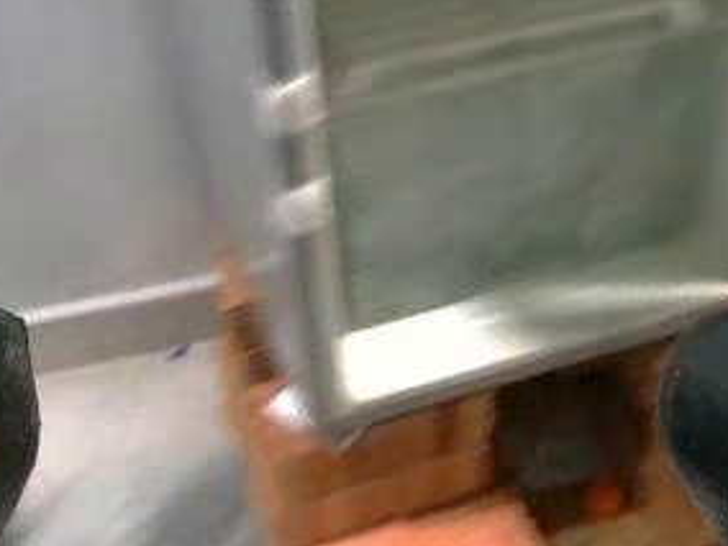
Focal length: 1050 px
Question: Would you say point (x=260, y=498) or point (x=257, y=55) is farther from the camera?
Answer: point (x=260, y=498)

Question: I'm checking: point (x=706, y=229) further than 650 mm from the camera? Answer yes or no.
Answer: Yes

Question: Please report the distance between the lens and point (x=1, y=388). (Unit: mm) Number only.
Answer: 91

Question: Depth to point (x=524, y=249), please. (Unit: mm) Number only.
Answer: 934

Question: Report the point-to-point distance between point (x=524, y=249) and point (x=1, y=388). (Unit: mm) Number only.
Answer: 861

